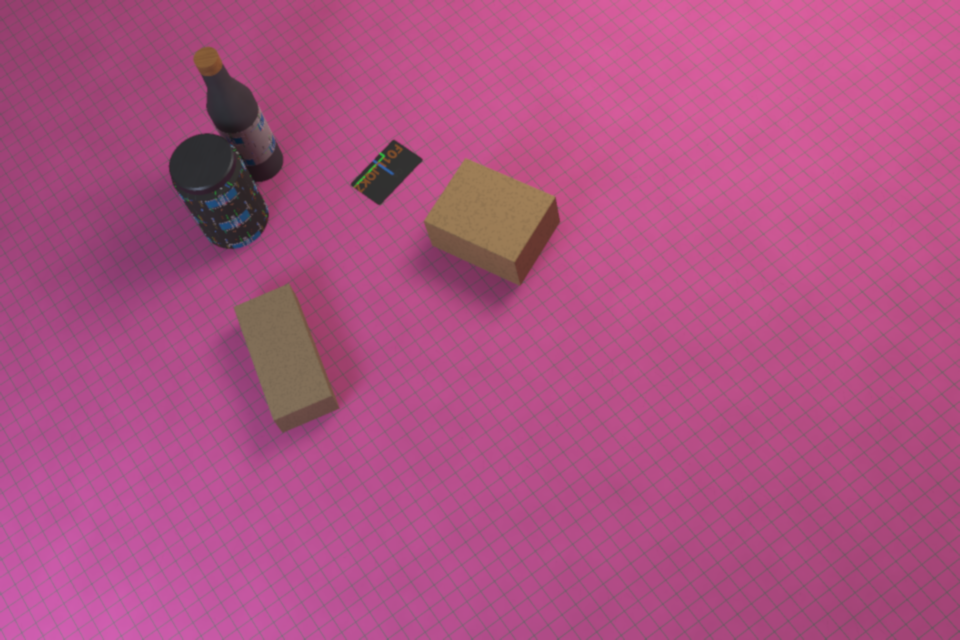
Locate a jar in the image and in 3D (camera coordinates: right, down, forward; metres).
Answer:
(218, 190), at (-0.313, -0.155, 1.664)

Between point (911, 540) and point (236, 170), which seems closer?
point (911, 540)

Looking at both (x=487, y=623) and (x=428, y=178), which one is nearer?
(x=487, y=623)

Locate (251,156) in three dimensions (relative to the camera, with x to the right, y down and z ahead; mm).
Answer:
(-290, -208, 1766)

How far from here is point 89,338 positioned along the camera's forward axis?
5.754 ft

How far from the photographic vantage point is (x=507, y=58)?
1.849 m

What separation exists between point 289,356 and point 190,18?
58.7 cm

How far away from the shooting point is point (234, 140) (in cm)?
173.2

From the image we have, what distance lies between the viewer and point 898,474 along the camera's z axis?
60.15 inches

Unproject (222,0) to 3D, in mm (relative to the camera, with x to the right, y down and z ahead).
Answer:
(-364, -451, 1965)

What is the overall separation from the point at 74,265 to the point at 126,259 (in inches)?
2.76

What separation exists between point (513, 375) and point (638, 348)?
0.495 ft

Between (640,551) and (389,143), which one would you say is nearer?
(640,551)

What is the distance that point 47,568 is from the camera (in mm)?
1625

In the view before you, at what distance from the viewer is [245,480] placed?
163.8 centimetres

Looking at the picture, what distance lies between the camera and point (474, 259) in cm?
170.3

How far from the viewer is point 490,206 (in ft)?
5.512

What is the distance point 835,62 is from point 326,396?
77.2cm
